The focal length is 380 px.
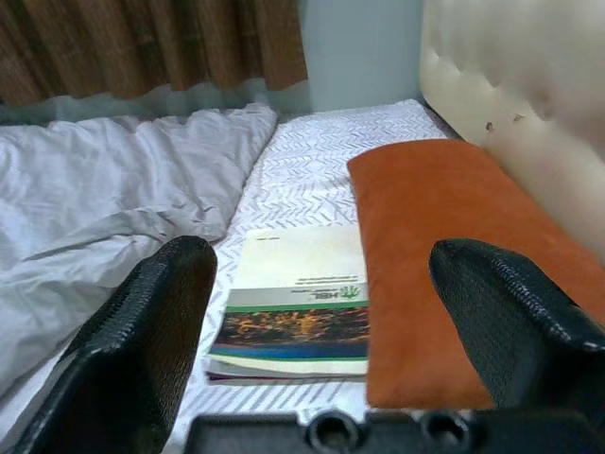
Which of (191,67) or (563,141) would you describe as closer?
(563,141)

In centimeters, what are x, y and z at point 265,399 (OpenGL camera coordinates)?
(-3.8, -18.1, -39.6)

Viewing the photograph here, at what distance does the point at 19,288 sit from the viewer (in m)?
0.467

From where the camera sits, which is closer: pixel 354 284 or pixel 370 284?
pixel 370 284

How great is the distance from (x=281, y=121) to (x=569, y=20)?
2.516ft

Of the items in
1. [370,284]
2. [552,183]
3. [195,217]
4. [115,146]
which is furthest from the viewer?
[115,146]

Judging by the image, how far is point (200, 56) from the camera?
3.444 ft

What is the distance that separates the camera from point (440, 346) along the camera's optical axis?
0.312 meters

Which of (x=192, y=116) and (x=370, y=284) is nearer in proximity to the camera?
(x=370, y=284)

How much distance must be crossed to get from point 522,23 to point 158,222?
1.959 feet

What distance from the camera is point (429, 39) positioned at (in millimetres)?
942

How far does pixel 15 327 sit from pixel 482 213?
0.543 meters

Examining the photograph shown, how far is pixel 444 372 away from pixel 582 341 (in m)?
0.275

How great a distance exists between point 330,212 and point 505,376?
60.0cm

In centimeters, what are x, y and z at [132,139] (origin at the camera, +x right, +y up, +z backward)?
(-45.4, 22.9, -102.5)

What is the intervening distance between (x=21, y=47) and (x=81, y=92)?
0.182 meters

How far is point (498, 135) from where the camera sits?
0.621m

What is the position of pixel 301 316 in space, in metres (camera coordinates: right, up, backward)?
(-0.001, -0.113, -0.471)

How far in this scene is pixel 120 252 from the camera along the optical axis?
1.727 feet

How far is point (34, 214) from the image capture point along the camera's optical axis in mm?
749

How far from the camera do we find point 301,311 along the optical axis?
1.564 ft

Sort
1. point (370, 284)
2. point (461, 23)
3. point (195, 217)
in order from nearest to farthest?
point (370, 284)
point (195, 217)
point (461, 23)

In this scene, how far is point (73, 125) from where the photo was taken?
3.837 feet
